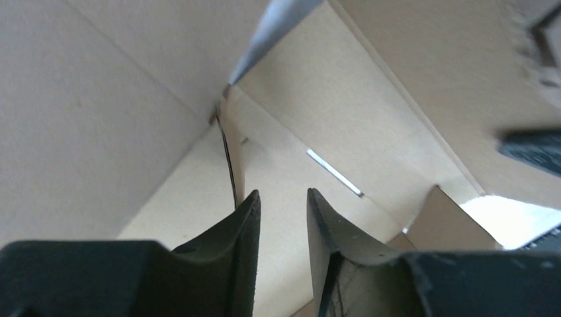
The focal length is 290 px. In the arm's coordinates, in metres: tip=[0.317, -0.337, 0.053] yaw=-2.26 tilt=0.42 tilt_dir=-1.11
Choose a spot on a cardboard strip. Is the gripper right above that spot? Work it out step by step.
Cardboard strip: pixel (225, 115)
Spot straight below the gripper: (275, 163)
Offset right in the image ~ -0.027 m
Offset up in the image ~ 0.035 m
Image right, in the arm's axes = (cos(yaw), sin(yaw)) = (cos(-2.26), sin(-2.26)) = (-0.636, -0.772)
Image up, in the arm's axes = (-sin(yaw), cos(yaw)) = (0.772, -0.636)
Move = offset right * image right + offset up * image up = -0.027 * (-0.636, -0.772) + 0.035 * (0.772, -0.636) = (0.044, -0.001) m
New position = tip + move = (0.317, -0.337) + (0.044, -0.001) = (0.361, -0.338) m
Distance to move = sqrt(0.044**2 + (-0.001)**2) = 0.044 m
Lined up (within 0.02 m)? 0.044 >= 0.02, so no
